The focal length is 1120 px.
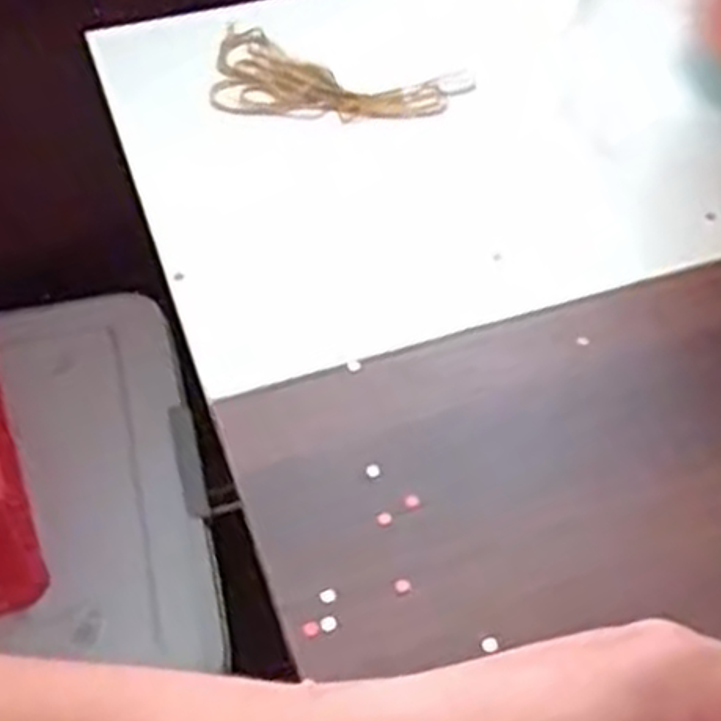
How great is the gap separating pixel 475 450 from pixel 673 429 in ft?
0.271

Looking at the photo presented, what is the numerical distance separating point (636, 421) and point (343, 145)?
234 mm

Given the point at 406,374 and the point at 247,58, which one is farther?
the point at 247,58

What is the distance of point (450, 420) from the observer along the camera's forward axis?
17.61 inches

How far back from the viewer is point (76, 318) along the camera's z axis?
107.3 cm

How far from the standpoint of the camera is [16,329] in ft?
3.565

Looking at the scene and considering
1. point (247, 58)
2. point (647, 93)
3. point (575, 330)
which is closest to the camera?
point (575, 330)

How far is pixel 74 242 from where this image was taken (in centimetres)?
104.6

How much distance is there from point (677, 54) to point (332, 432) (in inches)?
10.35

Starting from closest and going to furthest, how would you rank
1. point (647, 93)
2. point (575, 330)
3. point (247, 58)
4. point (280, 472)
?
1. point (280, 472)
2. point (575, 330)
3. point (647, 93)
4. point (247, 58)

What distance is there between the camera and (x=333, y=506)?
1.373ft

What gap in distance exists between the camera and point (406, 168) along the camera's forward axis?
1.955 ft

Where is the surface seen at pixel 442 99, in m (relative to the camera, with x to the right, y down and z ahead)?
(0.043, -0.135, 0.586)

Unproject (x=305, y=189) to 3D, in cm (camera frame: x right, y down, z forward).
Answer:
(-2.8, -8.9, 59.9)

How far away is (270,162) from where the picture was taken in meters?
0.596

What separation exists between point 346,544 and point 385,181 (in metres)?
0.249

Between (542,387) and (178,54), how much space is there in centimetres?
30.2

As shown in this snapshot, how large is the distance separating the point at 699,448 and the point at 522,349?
0.278ft

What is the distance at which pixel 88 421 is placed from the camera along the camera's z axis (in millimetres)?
1088

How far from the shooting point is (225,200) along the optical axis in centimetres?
60.5

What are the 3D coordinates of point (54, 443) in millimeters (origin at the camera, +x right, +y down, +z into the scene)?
(-284, 80, 1098)

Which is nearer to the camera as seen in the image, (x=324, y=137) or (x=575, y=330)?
(x=575, y=330)

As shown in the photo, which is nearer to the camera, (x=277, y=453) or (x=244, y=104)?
(x=277, y=453)
